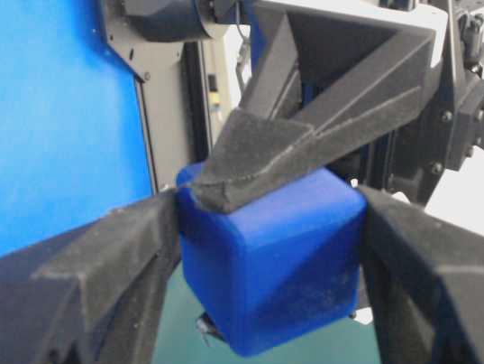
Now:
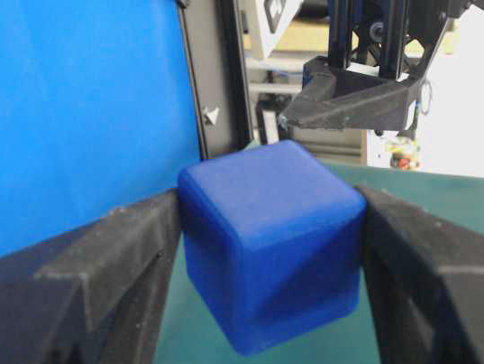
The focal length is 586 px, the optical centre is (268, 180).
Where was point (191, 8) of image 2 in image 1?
[150, 82]
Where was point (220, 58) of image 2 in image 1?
[183, 131]
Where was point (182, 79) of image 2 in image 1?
[137, 156]
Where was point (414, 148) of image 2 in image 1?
hidden
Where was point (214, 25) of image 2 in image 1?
[178, 97]
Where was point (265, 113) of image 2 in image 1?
hidden
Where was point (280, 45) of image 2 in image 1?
hidden
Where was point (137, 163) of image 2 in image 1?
hidden
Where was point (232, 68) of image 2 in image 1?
[196, 140]
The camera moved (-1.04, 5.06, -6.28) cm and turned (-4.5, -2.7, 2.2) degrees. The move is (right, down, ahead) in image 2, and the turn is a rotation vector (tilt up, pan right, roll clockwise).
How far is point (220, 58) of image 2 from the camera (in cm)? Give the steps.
Same point in image 1: (183, 131)
Lens distortion: small
Corrected for the turn = (183, 131) rotated by (4.5, 2.7, -2.2) degrees = (208, 87)
Shift in y = 87 − 58 = 29 px
Pixels from centre = 87 − 180 = -93 px
Depth = (focal length × move down − pixels from centre × move ahead) ÷ shift = (586 × 5.06 − (-93) × (-6.28)) ÷ 29 = (2965.16 − 584.04) ÷ 29 = 2381.12 ÷ 29 = 82.1 cm
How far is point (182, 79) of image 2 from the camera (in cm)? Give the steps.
Same point in image 1: (137, 156)
Lens distortion: small
Corrected for the turn = (137, 156) rotated by (4.5, 2.7, -2.2) degrees = (163, 115)
Shift in y = 115 − 79 = 36 px
Pixels from centre = 115 − 180 = -65 px
Depth = (focal length × move down − pixels from centre × move ahead) ÷ shift = (586 × 5.06 − (-65) × (-6.28)) ÷ 36 = (2965.16 − 408.2) ÷ 36 = 2556.96 ÷ 36 = 71.0 cm
